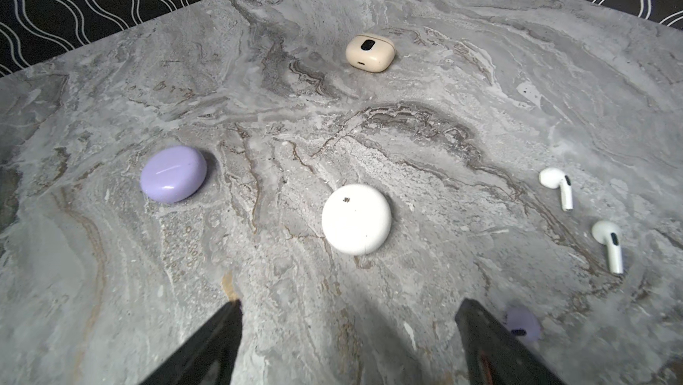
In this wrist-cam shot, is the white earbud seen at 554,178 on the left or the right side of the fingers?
Right
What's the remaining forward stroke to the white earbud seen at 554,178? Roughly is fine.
11 cm
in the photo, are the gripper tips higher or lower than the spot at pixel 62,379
Higher
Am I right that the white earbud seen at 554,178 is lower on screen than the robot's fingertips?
No
